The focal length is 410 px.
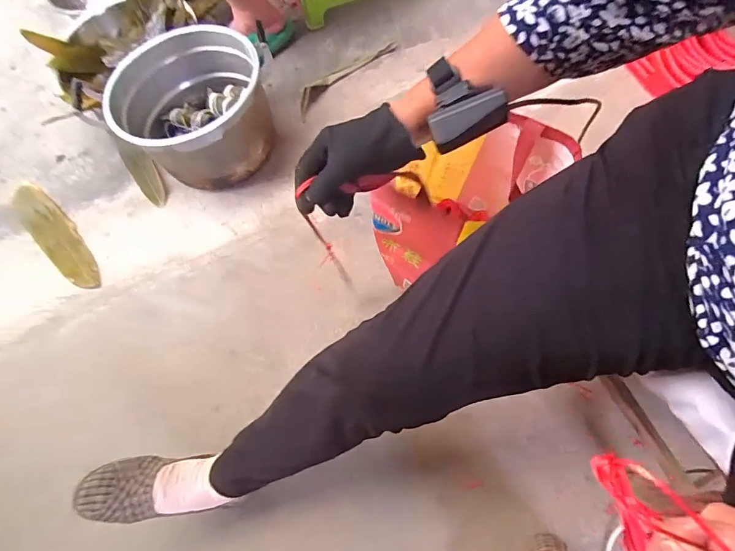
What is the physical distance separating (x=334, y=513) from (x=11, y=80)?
144.0 cm

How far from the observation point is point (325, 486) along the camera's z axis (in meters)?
0.675

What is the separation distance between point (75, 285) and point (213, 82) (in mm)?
559

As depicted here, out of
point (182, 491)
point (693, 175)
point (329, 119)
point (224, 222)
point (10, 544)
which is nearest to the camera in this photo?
point (693, 175)

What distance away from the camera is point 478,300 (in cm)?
34.0

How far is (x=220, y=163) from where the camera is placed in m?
0.859

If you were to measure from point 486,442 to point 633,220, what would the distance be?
49.3cm

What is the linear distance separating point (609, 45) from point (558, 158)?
0.917 ft

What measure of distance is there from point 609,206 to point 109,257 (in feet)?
3.154

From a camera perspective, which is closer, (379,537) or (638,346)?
(638,346)

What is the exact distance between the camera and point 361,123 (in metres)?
0.424

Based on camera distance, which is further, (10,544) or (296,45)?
(296,45)

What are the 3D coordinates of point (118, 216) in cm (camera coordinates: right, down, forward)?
(-58.5, -14.0, 97.0)

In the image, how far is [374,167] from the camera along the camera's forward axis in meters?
0.433

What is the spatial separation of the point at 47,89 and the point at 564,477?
1488 millimetres

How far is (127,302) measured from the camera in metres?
0.846

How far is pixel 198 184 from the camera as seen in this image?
2.997 ft

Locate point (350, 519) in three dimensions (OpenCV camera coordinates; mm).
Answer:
(-27, 393, 665)

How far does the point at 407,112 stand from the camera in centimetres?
39.6

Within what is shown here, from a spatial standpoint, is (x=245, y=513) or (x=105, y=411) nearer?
(x=245, y=513)

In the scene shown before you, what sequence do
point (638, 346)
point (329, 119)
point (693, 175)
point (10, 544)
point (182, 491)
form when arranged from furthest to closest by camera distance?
point (329, 119) > point (10, 544) > point (182, 491) > point (638, 346) > point (693, 175)

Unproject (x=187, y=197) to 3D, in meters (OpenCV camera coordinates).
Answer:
(-0.423, -0.183, 0.973)

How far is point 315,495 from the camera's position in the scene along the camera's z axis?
0.671m
